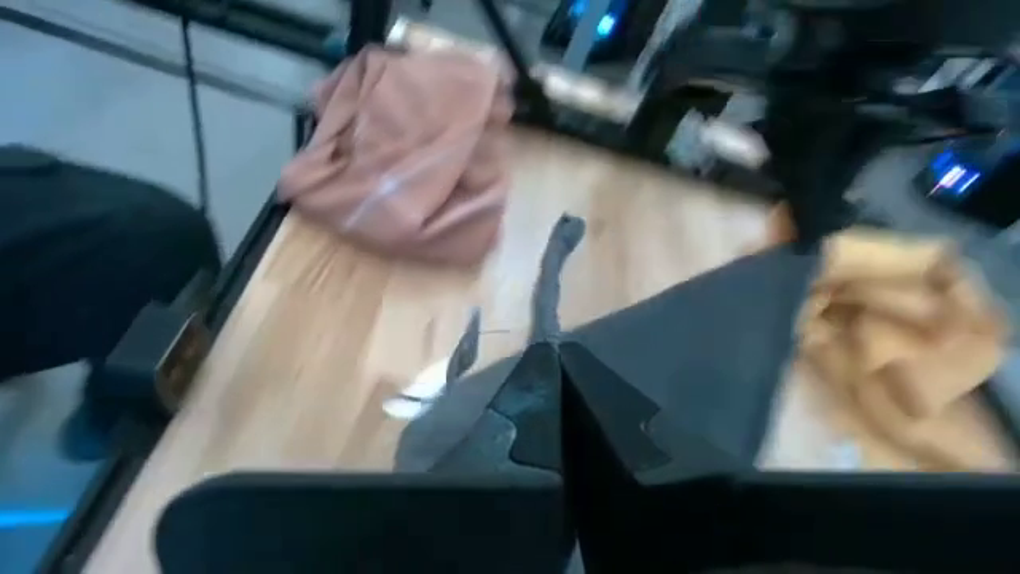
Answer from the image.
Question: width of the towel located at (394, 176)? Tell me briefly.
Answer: About 0.180 m.

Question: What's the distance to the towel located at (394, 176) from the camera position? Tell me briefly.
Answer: Depth: 0.433 m.

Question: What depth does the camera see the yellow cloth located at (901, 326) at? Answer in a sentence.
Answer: That's 0.492 m.

